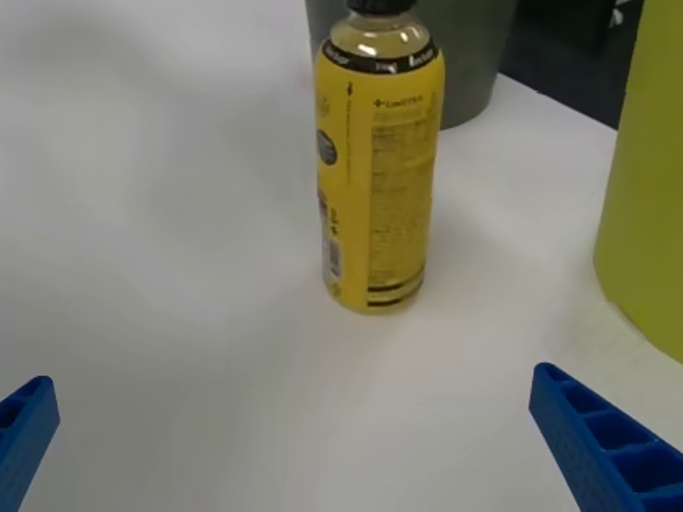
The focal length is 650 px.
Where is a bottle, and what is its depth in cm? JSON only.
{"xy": [378, 86], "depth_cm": 28.7}
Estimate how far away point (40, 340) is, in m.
0.385
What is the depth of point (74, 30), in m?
0.703
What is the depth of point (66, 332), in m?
0.389
